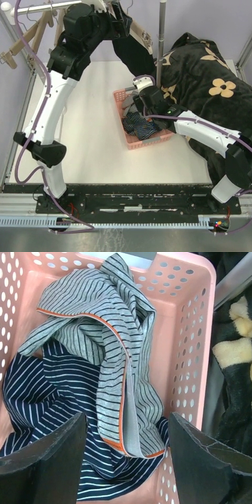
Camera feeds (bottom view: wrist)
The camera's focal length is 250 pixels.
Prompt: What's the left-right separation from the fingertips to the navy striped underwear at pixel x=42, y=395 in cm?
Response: Left 9.1 cm.

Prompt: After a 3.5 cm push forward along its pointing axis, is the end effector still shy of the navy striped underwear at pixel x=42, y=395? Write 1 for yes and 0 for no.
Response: 1

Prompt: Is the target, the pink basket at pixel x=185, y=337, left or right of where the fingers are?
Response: Right.

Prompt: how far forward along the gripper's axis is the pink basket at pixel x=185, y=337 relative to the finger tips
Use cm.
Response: 14.9 cm.

